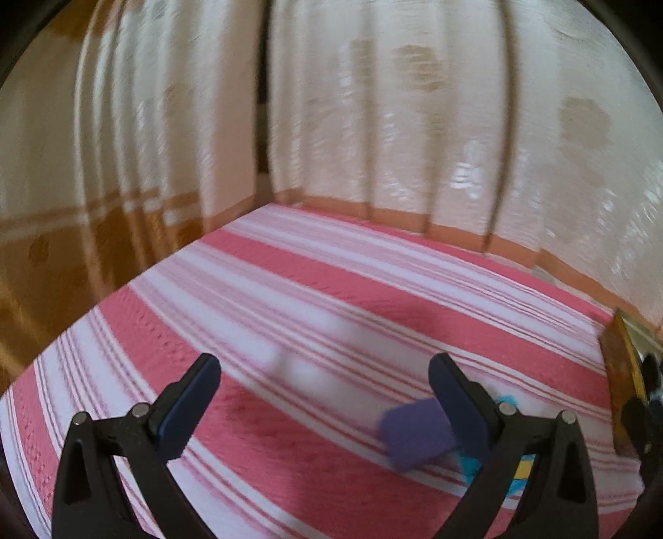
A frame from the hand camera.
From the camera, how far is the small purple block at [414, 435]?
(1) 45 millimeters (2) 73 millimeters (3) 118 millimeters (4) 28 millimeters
3

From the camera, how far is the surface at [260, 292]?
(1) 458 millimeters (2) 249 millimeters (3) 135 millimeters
2

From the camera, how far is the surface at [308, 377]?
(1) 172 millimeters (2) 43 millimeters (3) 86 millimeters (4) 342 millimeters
1

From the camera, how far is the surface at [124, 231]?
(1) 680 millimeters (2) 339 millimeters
1

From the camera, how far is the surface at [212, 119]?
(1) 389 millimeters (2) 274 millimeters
2

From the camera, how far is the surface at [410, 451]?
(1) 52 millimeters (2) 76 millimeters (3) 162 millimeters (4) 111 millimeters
4

